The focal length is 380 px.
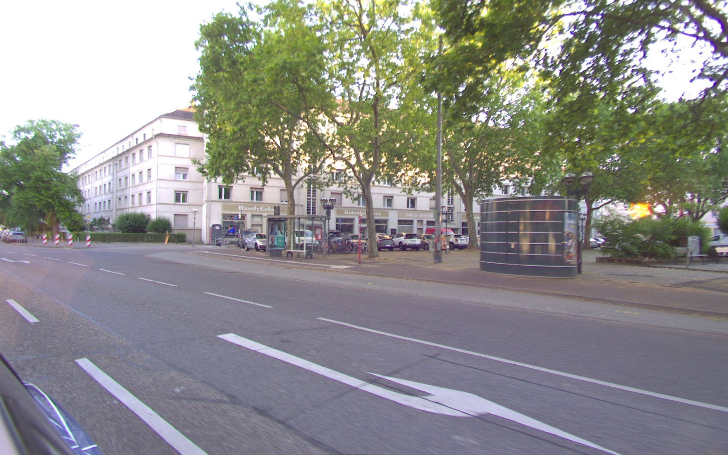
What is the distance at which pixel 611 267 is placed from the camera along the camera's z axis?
680 inches

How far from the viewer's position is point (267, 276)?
15.2 m

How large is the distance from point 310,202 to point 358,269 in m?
31.8

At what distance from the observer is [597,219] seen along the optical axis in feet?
65.7

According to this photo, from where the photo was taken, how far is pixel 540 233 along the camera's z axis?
42.0 feet

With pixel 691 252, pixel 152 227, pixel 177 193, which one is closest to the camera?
pixel 691 252

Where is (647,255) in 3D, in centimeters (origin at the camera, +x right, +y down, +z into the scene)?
(1497, 147, 1957)

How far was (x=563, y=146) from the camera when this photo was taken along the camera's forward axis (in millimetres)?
18292

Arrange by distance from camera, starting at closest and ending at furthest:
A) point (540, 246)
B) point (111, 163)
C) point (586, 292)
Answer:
point (586, 292), point (540, 246), point (111, 163)

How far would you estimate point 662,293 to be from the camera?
999cm

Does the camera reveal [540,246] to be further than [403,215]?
No

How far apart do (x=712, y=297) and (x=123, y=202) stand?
68.2m

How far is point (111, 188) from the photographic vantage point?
213 ft

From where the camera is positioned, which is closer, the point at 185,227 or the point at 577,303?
the point at 577,303

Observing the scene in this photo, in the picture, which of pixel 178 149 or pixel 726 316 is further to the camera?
pixel 178 149

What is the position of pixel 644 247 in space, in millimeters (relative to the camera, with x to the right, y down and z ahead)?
(15049, 1109, 19914)

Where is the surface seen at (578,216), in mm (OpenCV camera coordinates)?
(7519, -323, 12954)

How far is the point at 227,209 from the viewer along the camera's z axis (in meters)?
43.1

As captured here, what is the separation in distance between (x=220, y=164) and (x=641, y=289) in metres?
24.5

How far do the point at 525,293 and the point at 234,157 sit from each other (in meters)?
19.0

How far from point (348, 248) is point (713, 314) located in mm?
21471

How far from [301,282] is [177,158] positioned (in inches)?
1697

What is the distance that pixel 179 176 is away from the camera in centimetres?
4965
